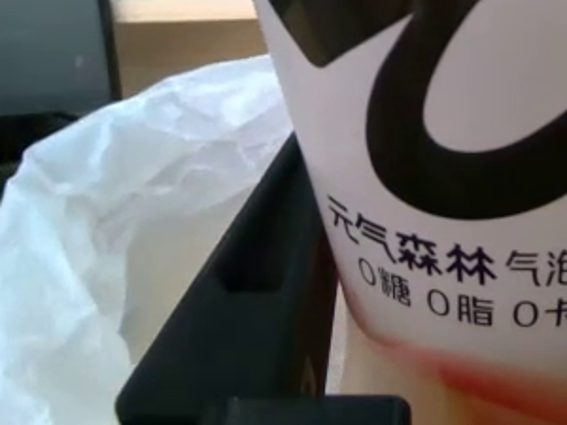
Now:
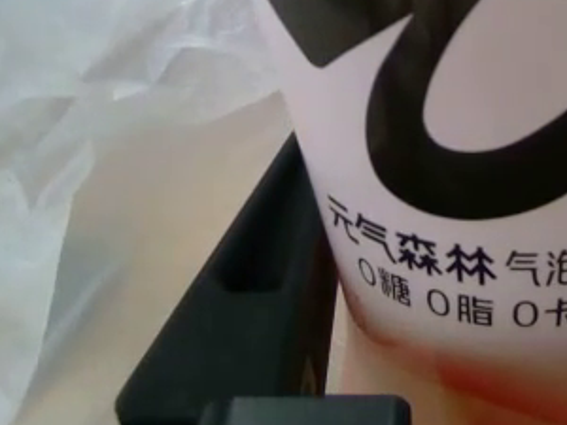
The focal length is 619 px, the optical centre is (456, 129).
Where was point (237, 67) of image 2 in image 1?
[232, 183]
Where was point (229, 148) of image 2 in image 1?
[223, 227]
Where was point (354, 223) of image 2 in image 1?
on the gripper
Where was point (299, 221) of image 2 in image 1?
on the gripper
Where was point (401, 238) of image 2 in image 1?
on the gripper
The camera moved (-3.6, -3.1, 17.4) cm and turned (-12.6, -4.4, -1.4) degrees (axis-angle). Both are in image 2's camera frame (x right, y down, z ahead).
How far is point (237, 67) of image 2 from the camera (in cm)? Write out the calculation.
Same point in image 1: (232, 183)
Lens distortion: small
Corrected for the turn = (232, 183) rotated by (12.6, 4.4, 1.4) degrees = (284, 42)
Parallax in x = 284 - 237 = 47 px
Pixels from centre = 284 - 456 = -172 px
Depth = (focal length * move right - pixels from centre * move ahead) / parallax = (619 * (-3.6) - (-172) * 17.4) / 47 = (-2228.4 - (-2992.8)) / 47 = 764.4 / 47 = 16.3 cm
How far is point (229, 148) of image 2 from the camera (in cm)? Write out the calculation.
Same point in image 1: (223, 227)
Lens distortion: small
Corrected for the turn = (223, 227) rotated by (12.6, 4.4, 1.4) degrees = (277, 84)
Parallax in y = 84 - 148 = -64 px
Pixels from centre = 84 - 129 = -45 px
Depth = (focal length * move down - pixels from centre * move ahead) / parallax = (619 * (-3.1) - (-45) * 17.4) / (-64) = (-1918.9 - (-783)) / (-64) = -1135.9 / (-64) = 17.7 cm
